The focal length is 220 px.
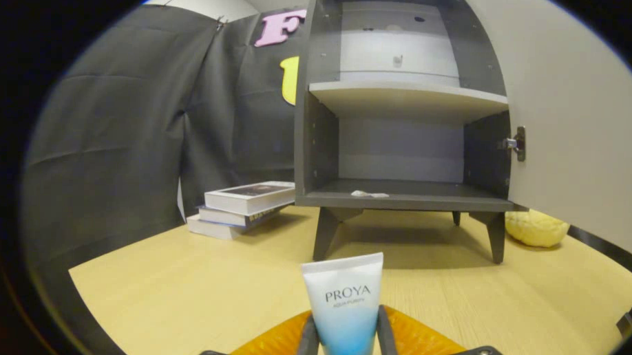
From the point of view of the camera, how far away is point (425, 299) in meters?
0.26

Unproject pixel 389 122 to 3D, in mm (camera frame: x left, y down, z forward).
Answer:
(-207, -187, 600)

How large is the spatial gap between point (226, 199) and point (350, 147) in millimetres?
381

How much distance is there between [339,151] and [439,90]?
0.38 m

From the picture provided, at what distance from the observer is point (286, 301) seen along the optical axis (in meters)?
0.29

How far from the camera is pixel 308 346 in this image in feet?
0.27

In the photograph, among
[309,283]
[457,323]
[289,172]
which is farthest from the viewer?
[289,172]

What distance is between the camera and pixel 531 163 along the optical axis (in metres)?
0.21

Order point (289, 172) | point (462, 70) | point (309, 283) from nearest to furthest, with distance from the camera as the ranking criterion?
point (309, 283) → point (462, 70) → point (289, 172)

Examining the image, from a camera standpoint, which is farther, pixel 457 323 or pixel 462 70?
pixel 462 70

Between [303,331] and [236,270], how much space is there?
34.3 centimetres

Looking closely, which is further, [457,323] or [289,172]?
[289,172]

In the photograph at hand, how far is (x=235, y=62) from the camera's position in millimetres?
1013

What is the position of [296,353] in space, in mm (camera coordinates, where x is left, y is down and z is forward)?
(14, 95, 73)

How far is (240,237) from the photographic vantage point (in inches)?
22.26

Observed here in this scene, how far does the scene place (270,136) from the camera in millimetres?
1010

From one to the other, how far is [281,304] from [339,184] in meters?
0.34

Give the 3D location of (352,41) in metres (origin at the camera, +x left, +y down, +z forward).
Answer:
(-0.100, -0.542, 0.620)

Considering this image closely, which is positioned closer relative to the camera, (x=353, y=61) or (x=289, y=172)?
(x=353, y=61)

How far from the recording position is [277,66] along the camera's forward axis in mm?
980

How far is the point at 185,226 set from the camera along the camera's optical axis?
65.2 centimetres

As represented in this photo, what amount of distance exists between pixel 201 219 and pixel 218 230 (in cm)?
7.1

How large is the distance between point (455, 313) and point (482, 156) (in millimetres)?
405
